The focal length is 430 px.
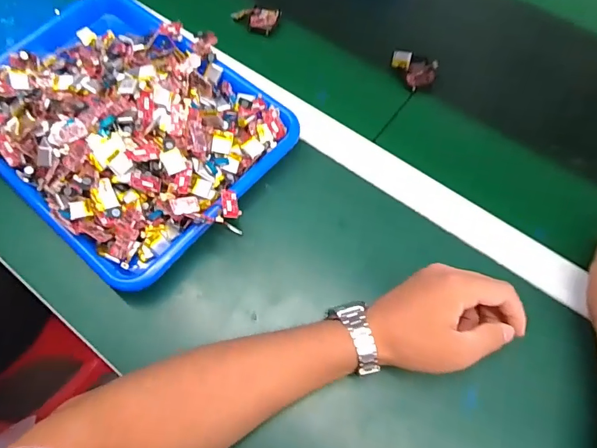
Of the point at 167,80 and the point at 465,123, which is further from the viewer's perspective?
the point at 465,123

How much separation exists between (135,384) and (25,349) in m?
0.510

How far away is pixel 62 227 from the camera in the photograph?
1.215 feet

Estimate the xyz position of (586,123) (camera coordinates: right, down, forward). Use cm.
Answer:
(62.6, -22.0, 100.6)

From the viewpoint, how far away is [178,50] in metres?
0.468

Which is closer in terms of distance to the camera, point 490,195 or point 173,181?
point 173,181

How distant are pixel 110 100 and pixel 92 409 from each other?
28.0cm

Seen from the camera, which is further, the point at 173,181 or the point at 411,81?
the point at 411,81

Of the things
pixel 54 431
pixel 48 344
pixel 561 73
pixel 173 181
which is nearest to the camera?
pixel 54 431

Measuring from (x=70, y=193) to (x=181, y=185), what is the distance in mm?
110

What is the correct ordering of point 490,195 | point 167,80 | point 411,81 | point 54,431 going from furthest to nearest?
point 490,195 > point 411,81 > point 167,80 > point 54,431

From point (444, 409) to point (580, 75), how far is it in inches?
36.00

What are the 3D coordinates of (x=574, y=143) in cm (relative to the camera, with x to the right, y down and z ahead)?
(61.5, -17.9, 102.6)

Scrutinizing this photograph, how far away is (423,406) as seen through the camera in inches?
14.32

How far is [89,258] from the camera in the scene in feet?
1.219

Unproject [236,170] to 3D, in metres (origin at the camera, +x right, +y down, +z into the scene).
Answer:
(-0.064, -0.054, 0.427)

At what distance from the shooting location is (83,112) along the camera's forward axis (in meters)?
0.384

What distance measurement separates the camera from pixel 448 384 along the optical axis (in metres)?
0.369

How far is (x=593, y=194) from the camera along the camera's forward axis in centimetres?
45.7

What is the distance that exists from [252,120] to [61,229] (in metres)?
0.213

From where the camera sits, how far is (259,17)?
528 mm

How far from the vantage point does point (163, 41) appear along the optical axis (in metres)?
0.469

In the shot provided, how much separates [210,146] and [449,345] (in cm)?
27.6
